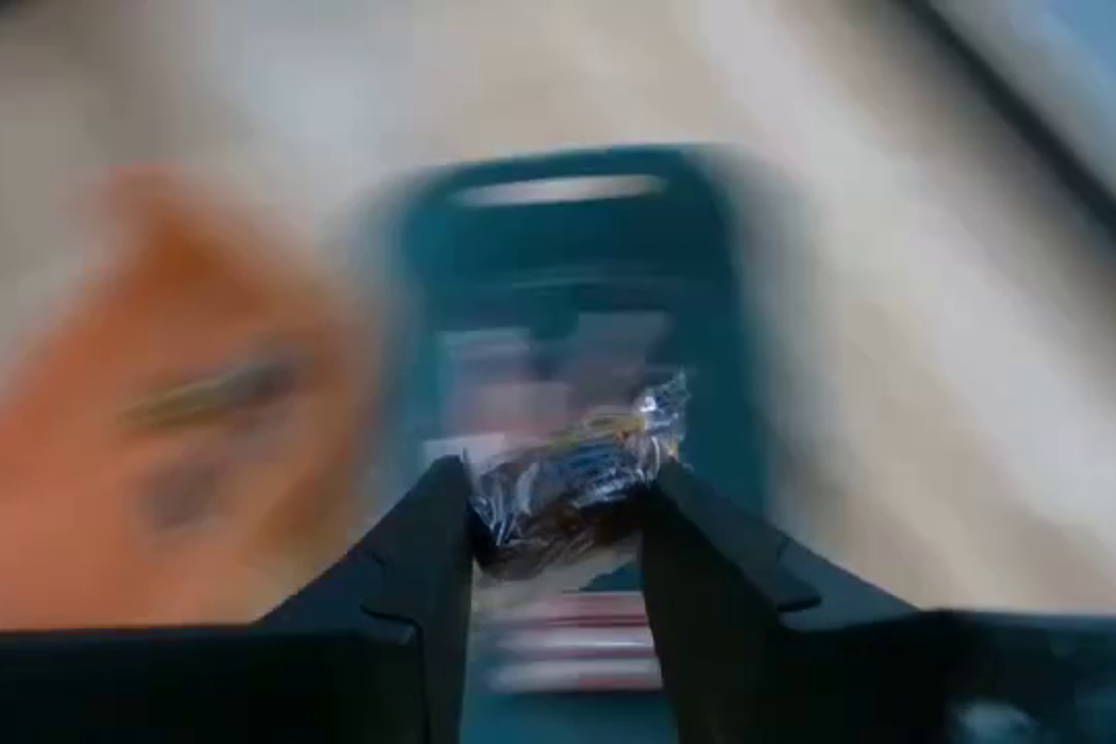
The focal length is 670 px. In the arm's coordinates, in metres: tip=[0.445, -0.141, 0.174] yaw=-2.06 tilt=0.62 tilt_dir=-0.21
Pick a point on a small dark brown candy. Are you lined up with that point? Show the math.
Small dark brown candy: pixel (573, 497)
Spot straight below the gripper: (558, 487)
Offset right in the picture ≈ 0.004 m
Offset up in the picture ≈ -0.003 m
Picture right, in the arm's axes = (cos(yaw), sin(yaw)) = (cos(-2.06), sin(-2.06)) = (-0.470, -0.883)
Picture up, in the arm's axes = (-sin(yaw), cos(yaw)) = (0.883, -0.470)
Move = offset right × picture right + offset up × picture up = 0.004 × (-0.470, -0.883) + (-0.003) × (0.883, -0.470) = (-0.005, -0.002) m
Target = tip + move = (0.445, -0.141) + (-0.005, -0.002) = (0.440, -0.143) m
Length of the move = √((-0.005)² + (-0.002)²) = 0.005 m
Lined up (within 0.02 m)? 0.005 < 0.02, so yes
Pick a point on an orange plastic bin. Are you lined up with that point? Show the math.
Orange plastic bin: pixel (129, 414)
Spot straight below the gripper: (558, 487)
Offset right in the picture ≈ -0.217 m
Offset up in the picture ≈ 0.046 m
Picture right, in the arm's axes = (cos(yaw), sin(yaw)) = (cos(-2.06), sin(-2.06)) = (-0.470, -0.883)
Picture up, in the arm's axes = (-sin(yaw), cos(yaw)) = (0.883, -0.470)
Move = offset right × picture right + offset up × picture up = -0.217 × (-0.470, -0.883) + 0.046 × (0.883, -0.470) = (0.143, 0.170) m
Target = tip + move = (0.445, -0.141) + (0.143, 0.170) = (0.588, 0.029) m
Length of the move = √(0.143² + 0.170²) = 0.222 m
Lined up (within 0.02 m)? 0.222 ≥ 0.02, so no
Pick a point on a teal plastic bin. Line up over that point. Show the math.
Teal plastic bin: pixel (565, 228)
Spot straight below the gripper: (558, 487)
Offset right in the picture ≈ -0.011 m
Offset up in the picture ≈ 0.125 m
Picture right, in the arm's axes = (cos(yaw), sin(yaw)) = (cos(-2.06), sin(-2.06)) = (-0.470, -0.883)
Picture up, in the arm's axes = (-sin(yaw), cos(yaw)) = (0.883, -0.470)
Move = offset right × picture right + offset up × picture up = -0.011 × (-0.470, -0.883) + 0.125 × (0.883, -0.470) = (0.116, -0.049) m
Target = tip + move = (0.445, -0.141) + (0.116, -0.049) = (0.561, -0.190) m
Length of the move = √(0.116² + (-0.049)²) = 0.126 m
Lined up before the move (within 0.02 m)? 0.126 ≥ 0.02, so no
